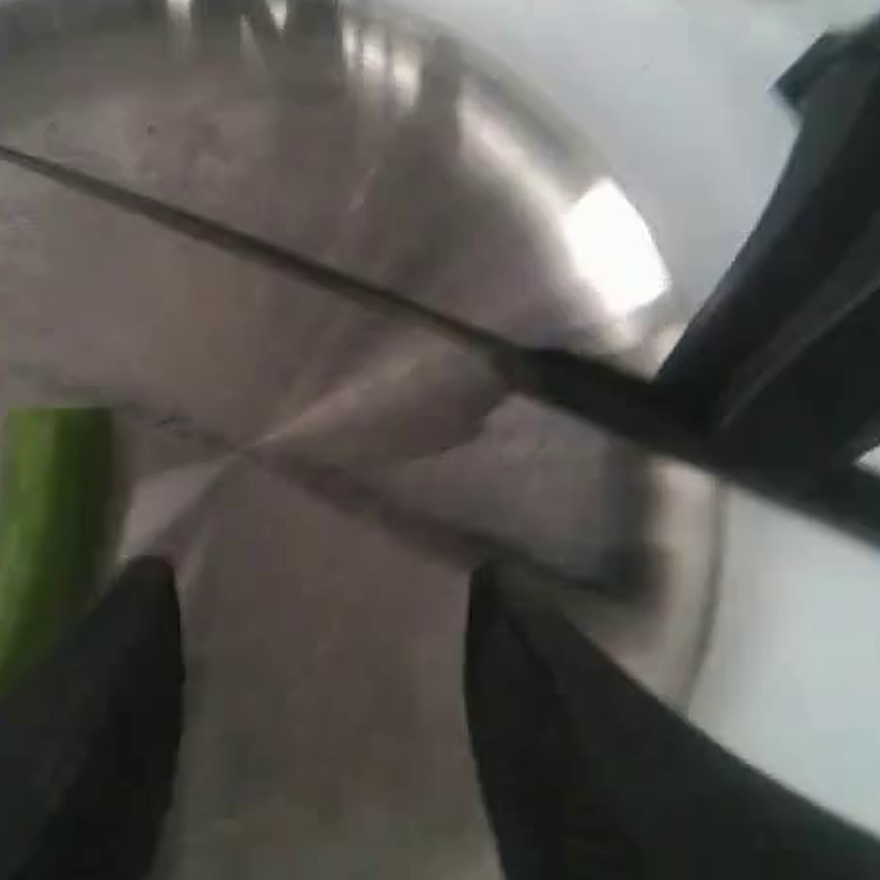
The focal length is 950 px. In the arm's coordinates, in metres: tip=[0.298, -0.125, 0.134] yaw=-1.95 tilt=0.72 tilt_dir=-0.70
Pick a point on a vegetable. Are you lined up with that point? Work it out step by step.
Vegetable: at (60, 498)
Spot straight below the gripper: (188, 657)
Offset right in the image: about -0.033 m
Offset up in the image: about 0.033 m
Image right, in the arm's axes = (cos(yaw), sin(yaw)) = (cos(-1.95), sin(-1.95)) = (-0.370, -0.929)
Image up, in the arm's axes = (-sin(yaw), cos(yaw)) = (0.929, -0.370)
Move = offset right * image right + offset up * image up = -0.033 * (-0.370, -0.929) + 0.033 * (0.929, -0.370) = (0.043, 0.018) m
New position = tip + move = (0.298, -0.125) + (0.043, 0.018) = (0.341, -0.107) m
Distance to move = sqrt(0.043^2 + 0.018^2) = 0.047 m
Lined up (within 0.02 m)? 0.047 >= 0.02, so no
